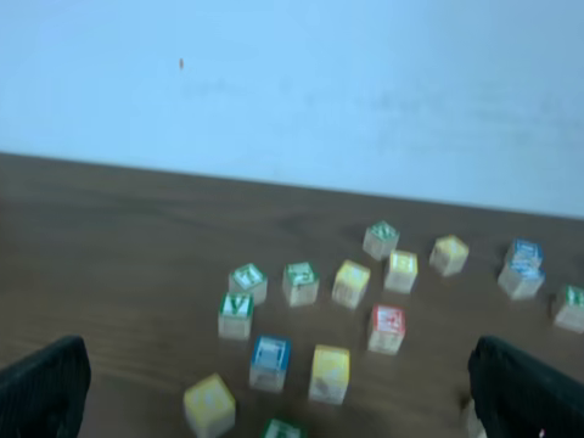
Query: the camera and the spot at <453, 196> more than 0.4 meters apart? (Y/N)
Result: Y
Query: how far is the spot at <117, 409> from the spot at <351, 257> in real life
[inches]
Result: about 11.9 inches
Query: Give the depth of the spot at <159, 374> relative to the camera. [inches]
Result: about 13.6 inches
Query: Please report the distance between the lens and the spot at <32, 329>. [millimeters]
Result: about 366 millimeters
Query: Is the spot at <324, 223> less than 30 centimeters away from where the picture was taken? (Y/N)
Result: N
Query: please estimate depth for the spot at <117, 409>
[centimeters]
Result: about 31.5 centimeters
